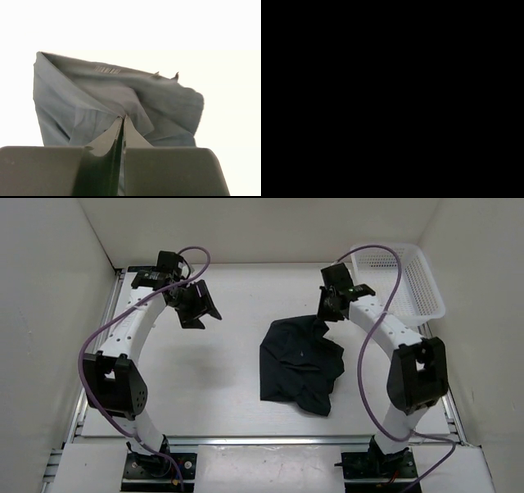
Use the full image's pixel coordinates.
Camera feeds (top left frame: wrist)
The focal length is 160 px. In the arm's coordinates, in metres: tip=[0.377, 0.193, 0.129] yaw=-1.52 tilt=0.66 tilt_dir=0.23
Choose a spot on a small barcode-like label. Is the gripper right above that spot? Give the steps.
Small barcode-like label: pixel (107, 71)
Spot straight below the gripper: (133, 99)
Offset right in the image: about -0.045 m
Offset up in the image: about 0.037 m
Image right, in the arm's axes = (cos(yaw), sin(yaw)) = (cos(-1.52), sin(-1.52)) = (0.051, -0.999)
Image up, in the arm's axes = (-sin(yaw), cos(yaw)) = (0.999, 0.051)
Move = offset right * image right + offset up * image up = -0.045 * (0.051, -0.999) + 0.037 * (0.999, 0.051) = (0.035, 0.047) m
Target = tip + move = (0.377, 0.193) + (0.035, 0.047) = (0.412, 0.240) m
Length of the move = sqrt(0.035^2 + 0.047^2) = 0.059 m
Lined up (within 0.02 m)? 0.059 >= 0.02, so no
